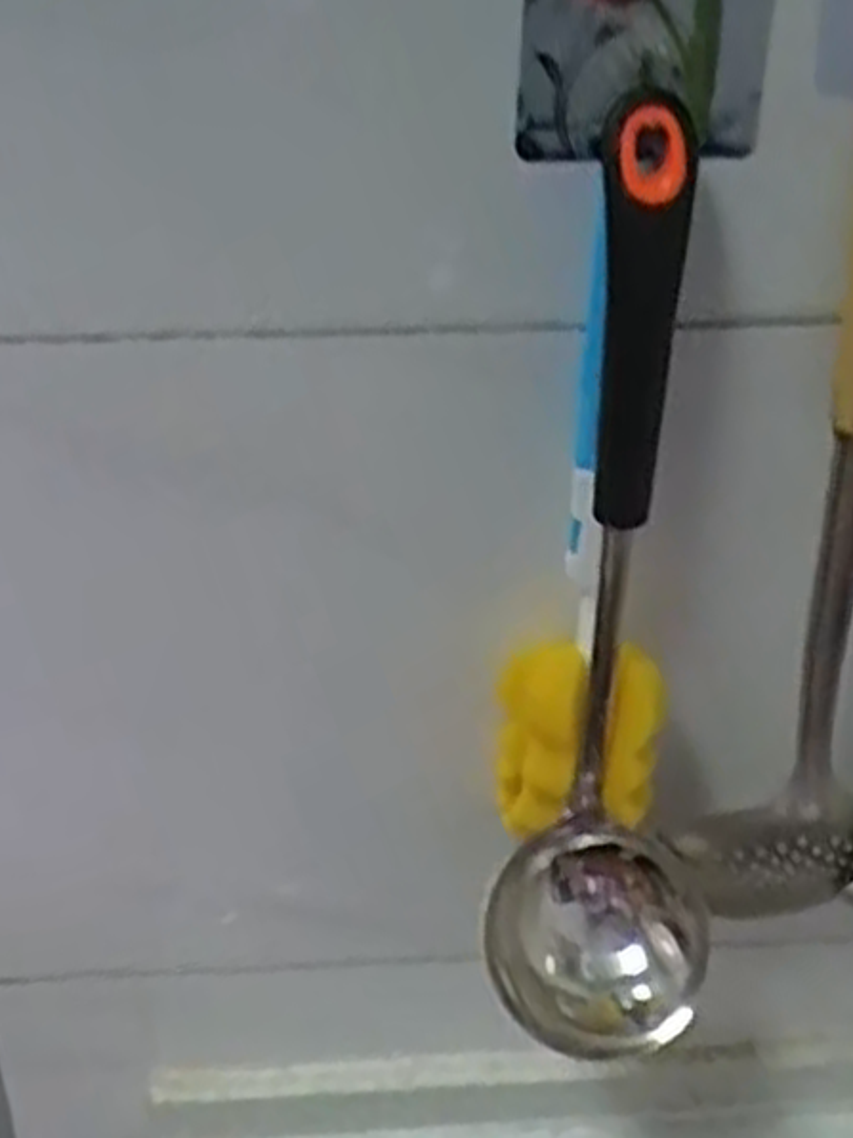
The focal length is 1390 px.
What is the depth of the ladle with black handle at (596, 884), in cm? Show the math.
Edge pixels: (614, 126), (608, 1061)
Real size: about 31.1 cm
Apparent size = sqrt((614 - 608)^2 + (1061 - 126)^2) = 935 px
Depth = focal length * real size / apparent size = 1390 * 31.1 / 935 = 46.2 cm
